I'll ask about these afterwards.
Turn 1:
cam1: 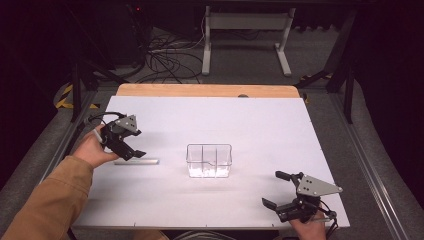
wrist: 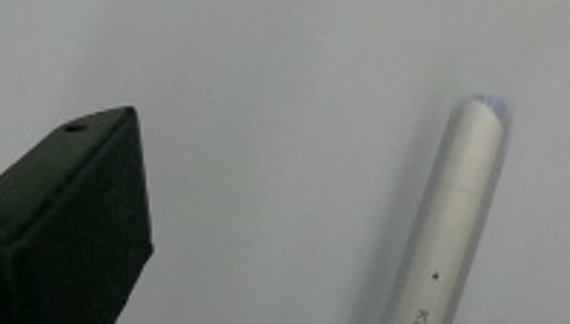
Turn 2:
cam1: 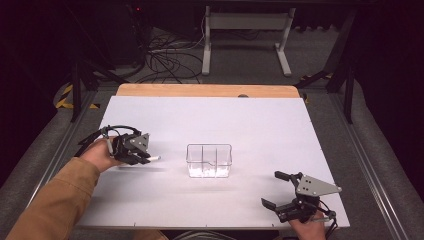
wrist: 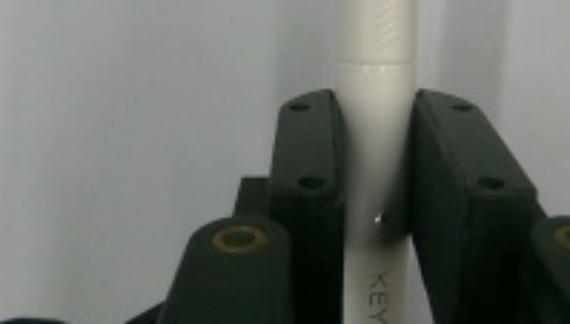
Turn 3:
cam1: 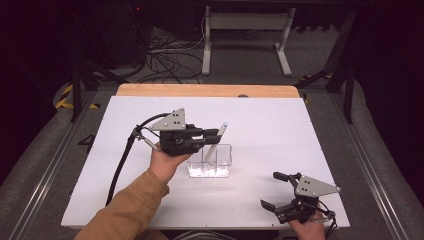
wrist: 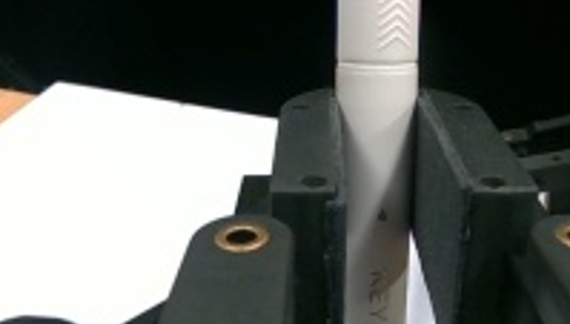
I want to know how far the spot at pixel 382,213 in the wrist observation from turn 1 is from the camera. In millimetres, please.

Around 182 millimeters.

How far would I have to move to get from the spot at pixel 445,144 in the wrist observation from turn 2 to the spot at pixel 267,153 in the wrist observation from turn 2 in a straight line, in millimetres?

Around 63 millimeters.

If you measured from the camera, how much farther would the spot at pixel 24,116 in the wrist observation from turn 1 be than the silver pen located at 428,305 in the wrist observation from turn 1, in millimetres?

Around 42 millimeters.

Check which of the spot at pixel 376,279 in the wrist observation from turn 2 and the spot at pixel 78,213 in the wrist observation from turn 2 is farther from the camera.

The spot at pixel 78,213 in the wrist observation from turn 2.

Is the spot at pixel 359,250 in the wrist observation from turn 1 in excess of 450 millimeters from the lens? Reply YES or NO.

NO.

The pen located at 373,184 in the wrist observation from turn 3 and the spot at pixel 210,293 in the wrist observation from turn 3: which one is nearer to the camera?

The spot at pixel 210,293 in the wrist observation from turn 3.

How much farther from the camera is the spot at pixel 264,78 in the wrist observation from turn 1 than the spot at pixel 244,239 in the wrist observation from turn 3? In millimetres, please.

117 millimeters.

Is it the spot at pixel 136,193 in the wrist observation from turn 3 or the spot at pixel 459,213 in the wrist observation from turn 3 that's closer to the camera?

The spot at pixel 459,213 in the wrist observation from turn 3.

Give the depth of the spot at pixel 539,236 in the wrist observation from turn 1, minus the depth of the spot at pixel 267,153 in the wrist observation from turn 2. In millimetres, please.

26 millimeters.

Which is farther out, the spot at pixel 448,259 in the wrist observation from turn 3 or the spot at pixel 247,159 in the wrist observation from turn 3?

The spot at pixel 247,159 in the wrist observation from turn 3.

